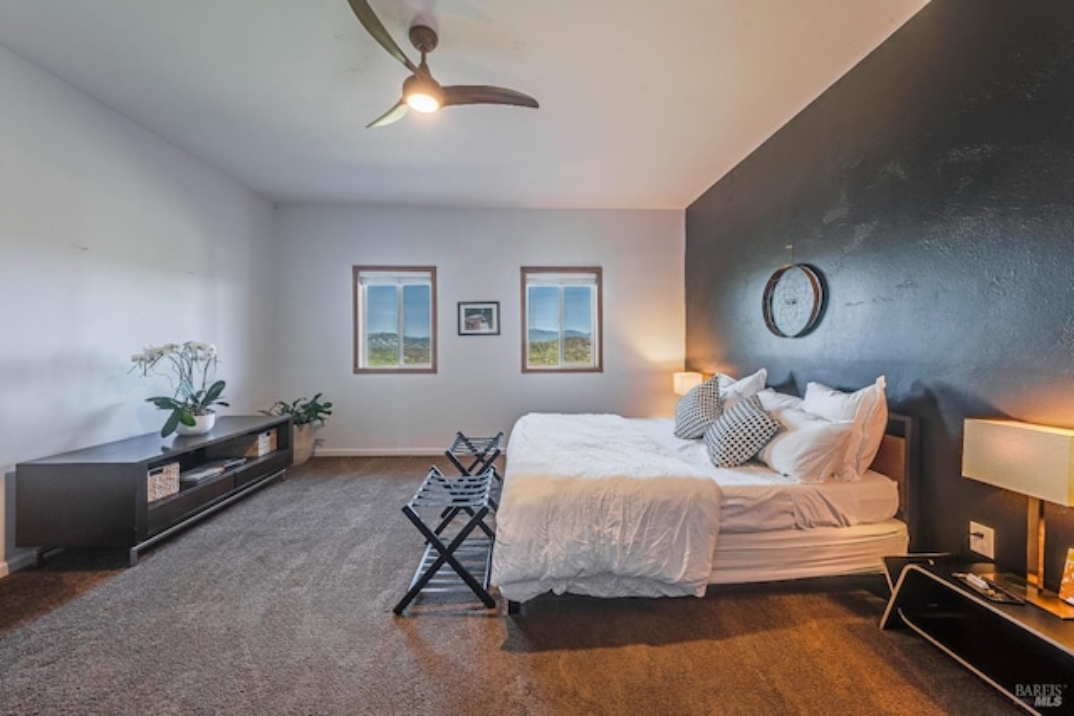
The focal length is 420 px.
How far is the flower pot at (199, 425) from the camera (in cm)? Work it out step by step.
Edges: (175, 429), (215, 422)
Actual size: about 29.1 cm
Size in the image = sqrt((215 - 175)^2 + (429 - 422)^2) = 41 px
Distance from the camera = focal length * actual size / size in the image = 420 * 29.1 / 41 = 298.1 cm
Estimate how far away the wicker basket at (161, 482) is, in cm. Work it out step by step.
Edges: (178, 462), (148, 502)
Actual size: about 30.5 cm
Size in the image = sqrt((178 - 148)^2 + (502 - 462)^2) = 50 px
Distance from the camera = focal length * actual size / size in the image = 420 * 30.5 / 50 = 256.2 cm
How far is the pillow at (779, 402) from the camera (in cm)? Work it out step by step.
Edges: (757, 393), (799, 406)
Actual size: about 28.6 cm
Size in the image = sqrt((799 - 757)^2 + (406 - 393)^2) = 44 px
Distance from the camera = focal length * actual size / size in the image = 420 * 28.6 / 44 = 273.0 cm
